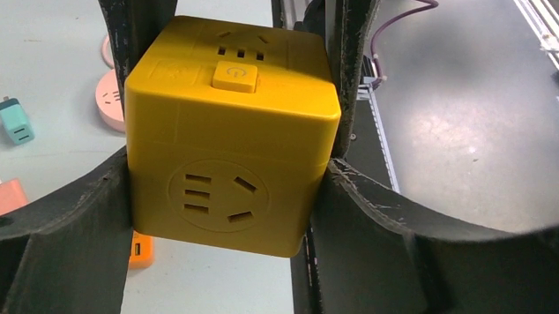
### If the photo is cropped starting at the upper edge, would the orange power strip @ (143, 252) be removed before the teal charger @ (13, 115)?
no

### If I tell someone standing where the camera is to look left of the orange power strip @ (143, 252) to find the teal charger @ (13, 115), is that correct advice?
yes

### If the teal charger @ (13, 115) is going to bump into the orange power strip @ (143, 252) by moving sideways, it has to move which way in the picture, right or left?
right

